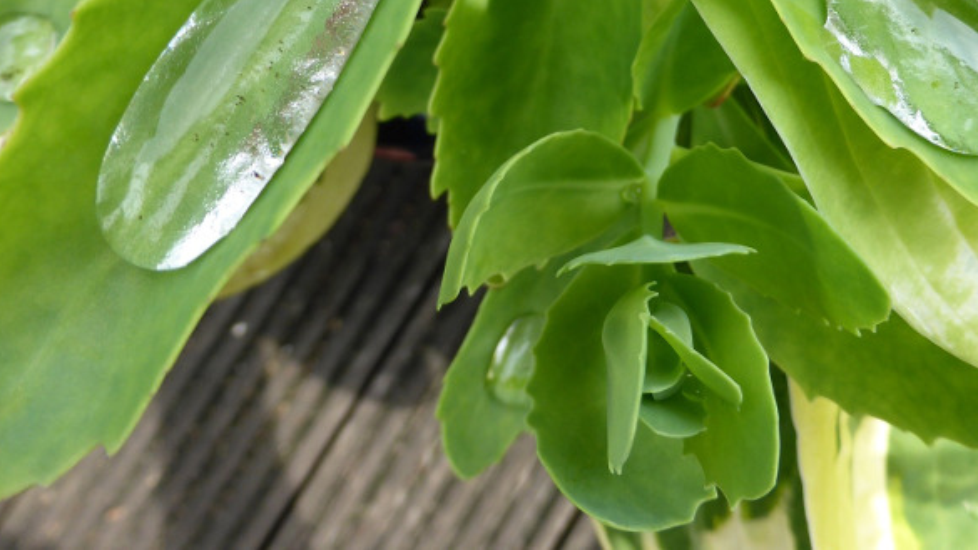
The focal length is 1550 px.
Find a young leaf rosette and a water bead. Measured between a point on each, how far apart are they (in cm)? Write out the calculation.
Young leaf rosette: at (651, 397), depth ≈ 14.0 cm
Water bead: at (246, 72), depth ≈ 12.6 cm
Difference across the image ≈ 4.4 cm
Depth difference = 14.0 - 12.6 = 1.4 cm
Straight-line distance = √(difference across the image² + depth difference²) = √(4.4² + 1.4²) = 4.6 cm
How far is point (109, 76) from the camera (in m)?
0.124
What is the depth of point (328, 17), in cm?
12.6
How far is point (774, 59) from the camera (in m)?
0.143
